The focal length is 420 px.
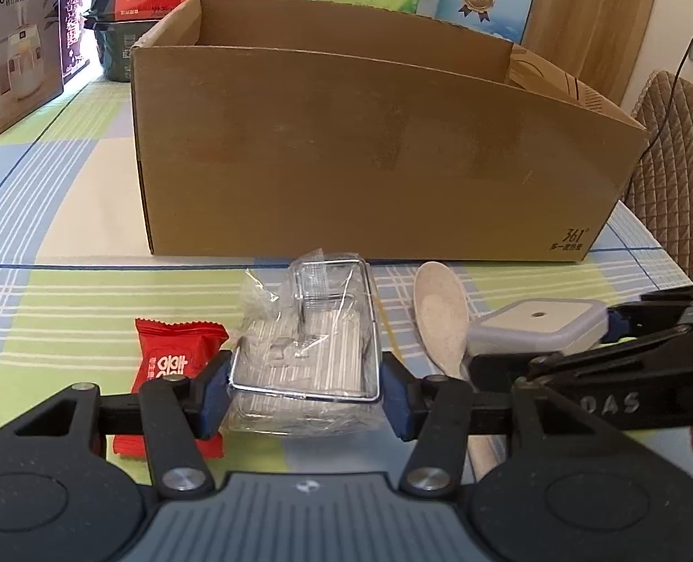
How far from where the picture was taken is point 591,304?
19.5 cm

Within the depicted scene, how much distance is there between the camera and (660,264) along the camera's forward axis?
0.361 metres

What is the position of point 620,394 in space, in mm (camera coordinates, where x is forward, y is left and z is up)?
(108, -88, -37)

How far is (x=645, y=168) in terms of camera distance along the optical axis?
28.53 inches

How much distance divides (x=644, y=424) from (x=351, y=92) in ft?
0.595

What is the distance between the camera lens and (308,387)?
13.7 cm

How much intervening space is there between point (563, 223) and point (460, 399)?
23.9 cm

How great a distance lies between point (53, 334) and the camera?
0.592 feet

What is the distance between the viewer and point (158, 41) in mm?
174

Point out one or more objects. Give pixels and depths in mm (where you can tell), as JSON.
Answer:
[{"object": "cardboard box", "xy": [371, 149], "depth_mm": 207}, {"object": "red candy packet", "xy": [172, 366]}, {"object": "tablecloth", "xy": [35, 306], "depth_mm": 189}, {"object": "pale spoon", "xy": [440, 316], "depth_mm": 244}]

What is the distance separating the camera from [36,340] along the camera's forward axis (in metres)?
0.175

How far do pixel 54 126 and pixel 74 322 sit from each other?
269 mm

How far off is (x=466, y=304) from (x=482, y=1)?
0.452 meters

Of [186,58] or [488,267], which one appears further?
[488,267]

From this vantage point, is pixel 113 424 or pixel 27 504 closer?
pixel 27 504

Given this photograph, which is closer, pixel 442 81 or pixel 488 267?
pixel 442 81

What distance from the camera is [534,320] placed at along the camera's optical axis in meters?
0.192

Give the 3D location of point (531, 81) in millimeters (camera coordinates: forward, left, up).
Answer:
(350, -189, 193)
